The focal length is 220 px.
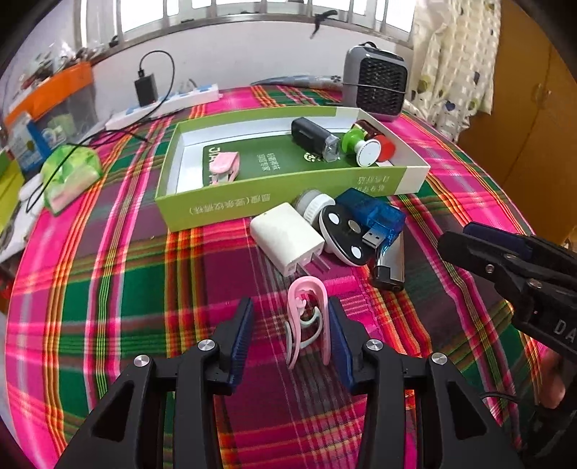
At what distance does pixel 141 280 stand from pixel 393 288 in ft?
0.561

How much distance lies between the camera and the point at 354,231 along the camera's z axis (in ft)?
0.469

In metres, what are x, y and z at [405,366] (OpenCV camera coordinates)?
(0.045, 0.047, 0.067)

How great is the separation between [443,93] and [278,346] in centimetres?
97.1

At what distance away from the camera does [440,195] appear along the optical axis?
0.204 metres

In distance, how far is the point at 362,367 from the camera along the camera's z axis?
0.069 metres

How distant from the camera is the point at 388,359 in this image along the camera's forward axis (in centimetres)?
6.7

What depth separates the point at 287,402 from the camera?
3.70 inches

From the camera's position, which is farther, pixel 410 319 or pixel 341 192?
pixel 341 192

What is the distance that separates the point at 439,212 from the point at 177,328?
24.6 centimetres

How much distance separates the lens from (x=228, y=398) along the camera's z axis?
9.3cm

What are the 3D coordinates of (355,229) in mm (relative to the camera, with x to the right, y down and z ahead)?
(45, -11, 144)

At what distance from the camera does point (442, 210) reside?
0.619 ft

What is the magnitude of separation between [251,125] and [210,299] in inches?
8.28

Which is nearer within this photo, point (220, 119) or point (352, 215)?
point (352, 215)

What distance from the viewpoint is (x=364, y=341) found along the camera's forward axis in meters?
0.080

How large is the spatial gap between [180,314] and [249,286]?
4.7cm

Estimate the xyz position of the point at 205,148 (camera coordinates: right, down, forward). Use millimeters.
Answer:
(-96, -112, 228)

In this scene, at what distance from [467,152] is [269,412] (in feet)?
3.907

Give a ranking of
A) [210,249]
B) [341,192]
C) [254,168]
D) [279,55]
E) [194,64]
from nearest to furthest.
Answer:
1. [210,249]
2. [341,192]
3. [254,168]
4. [194,64]
5. [279,55]

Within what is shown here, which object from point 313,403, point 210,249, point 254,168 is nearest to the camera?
point 313,403

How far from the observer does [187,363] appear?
0.065m

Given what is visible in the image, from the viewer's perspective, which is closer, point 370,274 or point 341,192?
point 370,274
